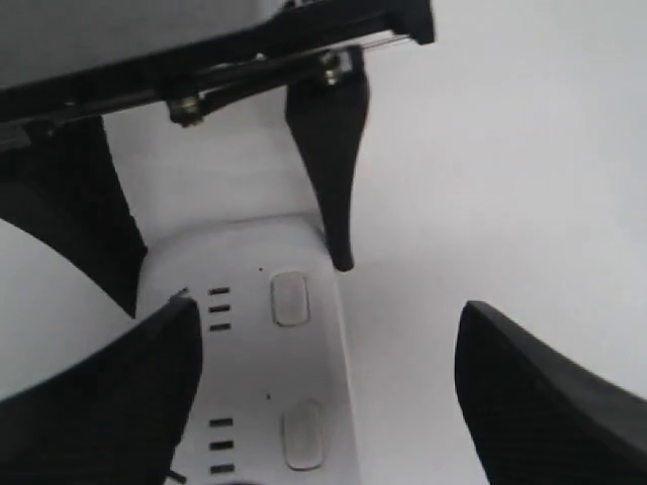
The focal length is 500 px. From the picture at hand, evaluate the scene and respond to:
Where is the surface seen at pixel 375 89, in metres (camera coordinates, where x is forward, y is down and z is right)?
(0.232, -0.060, 0.025)

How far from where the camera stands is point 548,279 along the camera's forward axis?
190 millimetres

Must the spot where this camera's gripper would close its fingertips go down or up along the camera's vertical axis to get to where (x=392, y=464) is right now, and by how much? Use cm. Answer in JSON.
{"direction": "down", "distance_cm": 5.0}

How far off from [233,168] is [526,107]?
132 millimetres

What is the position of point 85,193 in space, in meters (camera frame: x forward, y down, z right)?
(0.150, -0.008, -0.071)

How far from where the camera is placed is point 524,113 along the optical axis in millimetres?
219

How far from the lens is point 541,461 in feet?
0.26

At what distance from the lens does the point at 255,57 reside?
11.8 cm

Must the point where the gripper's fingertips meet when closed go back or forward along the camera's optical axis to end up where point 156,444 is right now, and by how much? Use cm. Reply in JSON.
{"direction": "back", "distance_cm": 2.5}

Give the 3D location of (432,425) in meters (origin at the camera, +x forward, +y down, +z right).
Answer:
(0.174, 0.072, 0.038)

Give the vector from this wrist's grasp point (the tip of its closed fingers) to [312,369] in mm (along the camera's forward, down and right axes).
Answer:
(44, 16, -5)

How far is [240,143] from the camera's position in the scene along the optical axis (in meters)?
0.23

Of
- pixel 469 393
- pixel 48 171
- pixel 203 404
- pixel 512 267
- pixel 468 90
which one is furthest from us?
pixel 468 90

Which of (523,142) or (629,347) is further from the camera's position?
(523,142)

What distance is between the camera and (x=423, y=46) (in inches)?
9.38

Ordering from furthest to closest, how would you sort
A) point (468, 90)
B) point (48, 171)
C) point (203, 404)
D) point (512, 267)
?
point (468, 90)
point (512, 267)
point (203, 404)
point (48, 171)

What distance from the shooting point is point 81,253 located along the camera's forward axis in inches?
6.06

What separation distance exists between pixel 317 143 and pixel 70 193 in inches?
2.87

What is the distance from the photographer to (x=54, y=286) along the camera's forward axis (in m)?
0.21

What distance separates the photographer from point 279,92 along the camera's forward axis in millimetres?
234

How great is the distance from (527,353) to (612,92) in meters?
0.17

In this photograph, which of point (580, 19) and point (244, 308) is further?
point (580, 19)

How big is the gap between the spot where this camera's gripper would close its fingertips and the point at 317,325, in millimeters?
49

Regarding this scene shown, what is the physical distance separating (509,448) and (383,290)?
104 millimetres

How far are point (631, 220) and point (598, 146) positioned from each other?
34 mm

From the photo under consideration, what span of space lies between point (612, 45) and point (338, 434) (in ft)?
0.68
